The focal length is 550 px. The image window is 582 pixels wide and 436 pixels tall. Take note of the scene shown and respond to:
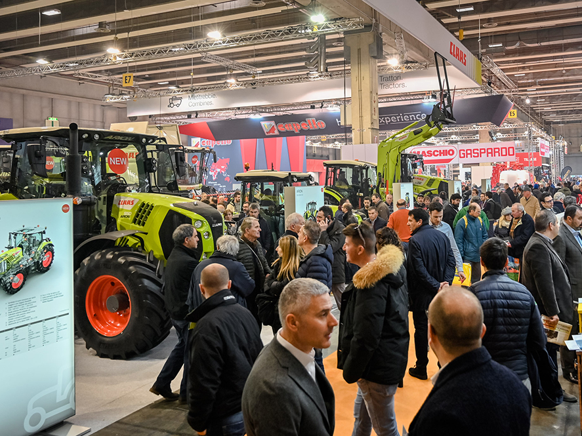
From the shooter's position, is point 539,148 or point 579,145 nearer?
point 539,148

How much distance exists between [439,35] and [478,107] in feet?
36.4

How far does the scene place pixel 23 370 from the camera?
375 centimetres

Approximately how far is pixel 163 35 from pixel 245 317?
16.0 meters

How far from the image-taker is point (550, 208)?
844 cm

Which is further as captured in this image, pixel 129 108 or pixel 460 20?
pixel 129 108

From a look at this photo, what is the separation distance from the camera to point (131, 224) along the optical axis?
649cm

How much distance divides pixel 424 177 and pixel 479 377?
54.6 feet

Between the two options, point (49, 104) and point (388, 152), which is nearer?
point (388, 152)

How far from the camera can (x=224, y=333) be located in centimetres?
272

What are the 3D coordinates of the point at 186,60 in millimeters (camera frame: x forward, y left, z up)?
(20417, 3905, 5856)

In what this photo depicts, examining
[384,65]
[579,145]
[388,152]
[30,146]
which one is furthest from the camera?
[579,145]

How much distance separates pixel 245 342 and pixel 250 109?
2456 centimetres

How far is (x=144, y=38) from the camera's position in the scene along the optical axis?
17.5m

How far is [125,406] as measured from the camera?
4.67m

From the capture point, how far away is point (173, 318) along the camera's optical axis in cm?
481

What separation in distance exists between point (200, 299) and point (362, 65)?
11.2m

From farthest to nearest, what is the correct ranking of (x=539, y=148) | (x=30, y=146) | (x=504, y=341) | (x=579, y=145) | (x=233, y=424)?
(x=579, y=145) > (x=539, y=148) > (x=30, y=146) > (x=504, y=341) > (x=233, y=424)

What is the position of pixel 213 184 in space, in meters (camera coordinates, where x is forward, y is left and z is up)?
(27.42, 3.87, 1.67)

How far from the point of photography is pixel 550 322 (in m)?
4.48

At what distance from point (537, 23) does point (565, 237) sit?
12.6 metres

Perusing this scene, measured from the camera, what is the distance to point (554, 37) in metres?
16.4

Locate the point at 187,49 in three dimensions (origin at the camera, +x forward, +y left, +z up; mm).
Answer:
(15016, 2819, 4612)
